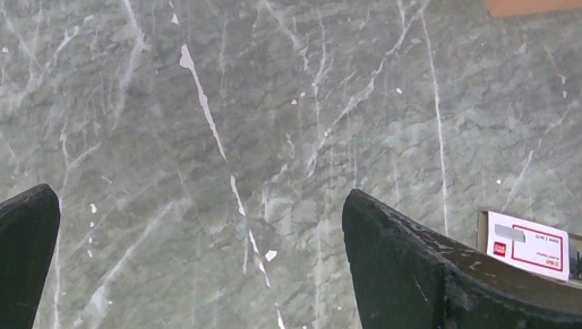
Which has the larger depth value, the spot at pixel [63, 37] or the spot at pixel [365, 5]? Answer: The spot at pixel [365, 5]
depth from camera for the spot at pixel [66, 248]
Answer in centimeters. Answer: 31.3 cm
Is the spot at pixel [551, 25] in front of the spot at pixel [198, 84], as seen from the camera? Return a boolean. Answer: False
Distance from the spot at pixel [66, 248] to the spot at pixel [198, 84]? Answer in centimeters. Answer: 15.5 cm
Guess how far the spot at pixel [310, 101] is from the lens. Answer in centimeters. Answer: 39.7 cm
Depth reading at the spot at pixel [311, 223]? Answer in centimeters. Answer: 36.9 cm
